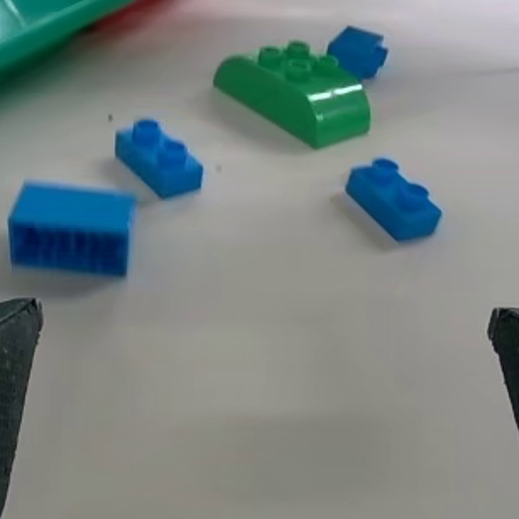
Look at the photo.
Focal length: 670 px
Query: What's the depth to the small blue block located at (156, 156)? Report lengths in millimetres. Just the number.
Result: 224
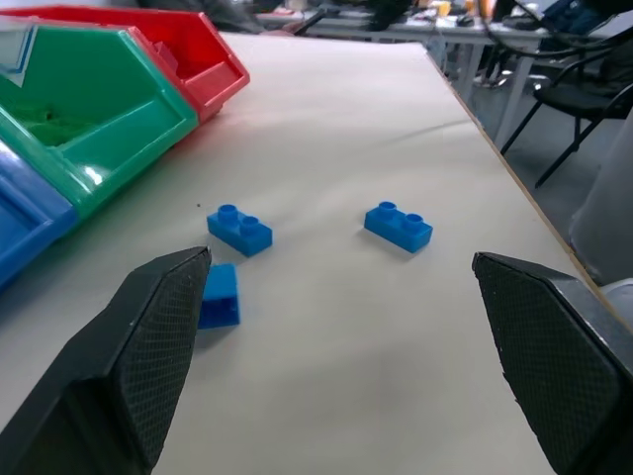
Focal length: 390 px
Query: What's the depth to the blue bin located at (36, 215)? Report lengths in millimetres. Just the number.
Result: 143
